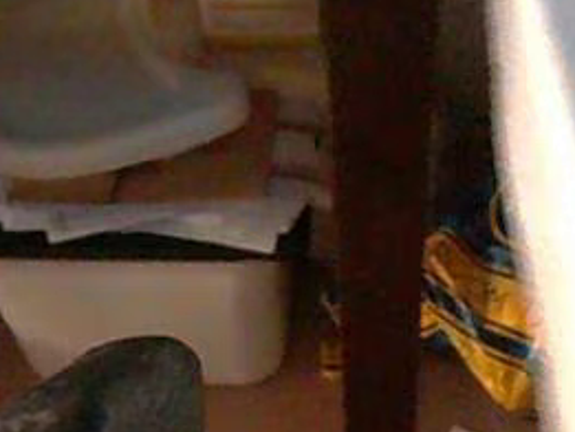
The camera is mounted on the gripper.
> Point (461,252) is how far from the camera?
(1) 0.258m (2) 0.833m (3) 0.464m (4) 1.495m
2
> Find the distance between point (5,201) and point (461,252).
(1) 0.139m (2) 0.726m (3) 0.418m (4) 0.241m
3
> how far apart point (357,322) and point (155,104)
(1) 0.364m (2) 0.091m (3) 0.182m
1
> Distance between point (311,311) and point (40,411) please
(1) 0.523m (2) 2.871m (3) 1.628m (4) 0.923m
4
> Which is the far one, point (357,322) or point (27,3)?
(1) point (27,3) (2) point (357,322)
1
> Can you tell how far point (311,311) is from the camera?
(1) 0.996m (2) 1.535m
1
